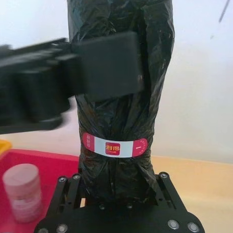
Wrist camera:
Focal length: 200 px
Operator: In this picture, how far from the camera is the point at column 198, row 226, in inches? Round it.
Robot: The camera is 4 inches from the point at column 198, row 226.
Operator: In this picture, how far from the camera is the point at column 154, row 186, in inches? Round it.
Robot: The camera is 5 inches from the point at column 154, row 186.
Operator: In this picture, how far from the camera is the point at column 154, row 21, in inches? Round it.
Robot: The camera is 3 inches from the point at column 154, row 21.
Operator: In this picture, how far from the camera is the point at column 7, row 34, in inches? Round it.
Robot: The camera is 15 inches from the point at column 7, row 34.
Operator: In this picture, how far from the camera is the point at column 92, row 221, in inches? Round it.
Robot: The camera is 4 inches from the point at column 92, row 221.
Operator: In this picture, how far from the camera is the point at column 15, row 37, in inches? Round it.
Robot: The camera is 15 inches from the point at column 15, row 37.
